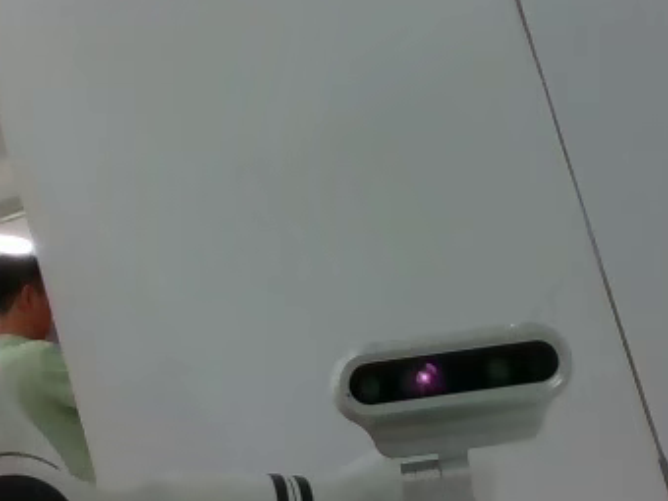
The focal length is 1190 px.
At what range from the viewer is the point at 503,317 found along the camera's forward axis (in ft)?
2.716

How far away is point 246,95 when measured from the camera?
2.866ft

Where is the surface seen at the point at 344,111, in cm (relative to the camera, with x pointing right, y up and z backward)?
(0.8, 10.1, -86.1)

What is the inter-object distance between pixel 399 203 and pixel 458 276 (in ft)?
0.221

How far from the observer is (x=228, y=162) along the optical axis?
874 mm

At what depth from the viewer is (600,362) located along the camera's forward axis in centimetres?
81.3

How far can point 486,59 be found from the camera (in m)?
0.843

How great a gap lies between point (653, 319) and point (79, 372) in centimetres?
41.4

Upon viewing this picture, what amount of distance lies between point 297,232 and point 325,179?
0.043 metres

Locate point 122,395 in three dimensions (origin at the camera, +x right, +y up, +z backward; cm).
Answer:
(-15.5, -10.7, -87.6)

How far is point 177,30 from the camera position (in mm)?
882

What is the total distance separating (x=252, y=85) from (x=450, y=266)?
0.648 ft

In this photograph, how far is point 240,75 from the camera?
875 millimetres

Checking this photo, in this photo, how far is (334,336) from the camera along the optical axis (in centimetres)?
85.1

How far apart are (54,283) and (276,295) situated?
0.169 m

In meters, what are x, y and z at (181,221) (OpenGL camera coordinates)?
(-0.112, 0.022, -0.878)

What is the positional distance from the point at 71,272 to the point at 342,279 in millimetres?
204

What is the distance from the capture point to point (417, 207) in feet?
2.776
